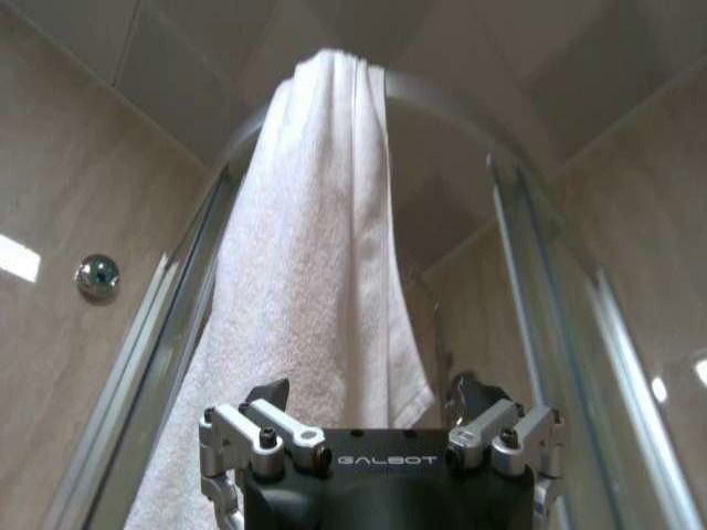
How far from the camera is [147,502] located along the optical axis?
12.08 inches

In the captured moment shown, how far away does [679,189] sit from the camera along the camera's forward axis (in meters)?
0.874

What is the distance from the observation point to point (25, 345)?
0.796 metres

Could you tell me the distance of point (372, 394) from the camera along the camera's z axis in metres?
0.344

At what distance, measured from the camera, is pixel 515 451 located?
12.3cm

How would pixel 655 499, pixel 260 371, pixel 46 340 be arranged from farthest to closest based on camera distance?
pixel 46 340
pixel 655 499
pixel 260 371

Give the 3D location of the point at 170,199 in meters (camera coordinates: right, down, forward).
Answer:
(-0.599, -0.174, 1.162)

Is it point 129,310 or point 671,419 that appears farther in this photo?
point 129,310

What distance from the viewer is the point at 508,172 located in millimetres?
767

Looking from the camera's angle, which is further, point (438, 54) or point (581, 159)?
point (581, 159)

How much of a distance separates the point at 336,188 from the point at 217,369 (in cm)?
20.2

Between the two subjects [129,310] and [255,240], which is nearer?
[255,240]

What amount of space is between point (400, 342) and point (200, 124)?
1.074 m

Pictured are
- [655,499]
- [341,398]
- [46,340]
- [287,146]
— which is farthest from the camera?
[46,340]

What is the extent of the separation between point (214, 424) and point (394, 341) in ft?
0.852

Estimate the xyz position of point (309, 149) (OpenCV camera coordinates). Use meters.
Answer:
(-0.055, -0.111, 0.439)

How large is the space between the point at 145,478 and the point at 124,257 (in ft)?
2.758

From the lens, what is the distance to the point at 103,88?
1136mm

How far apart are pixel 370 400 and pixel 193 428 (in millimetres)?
166

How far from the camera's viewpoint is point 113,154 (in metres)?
1.084

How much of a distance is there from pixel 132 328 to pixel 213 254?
17.07 inches

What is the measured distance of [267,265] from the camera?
395 millimetres

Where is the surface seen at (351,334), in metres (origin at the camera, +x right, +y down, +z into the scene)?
(-0.003, 0.048, 0.364)
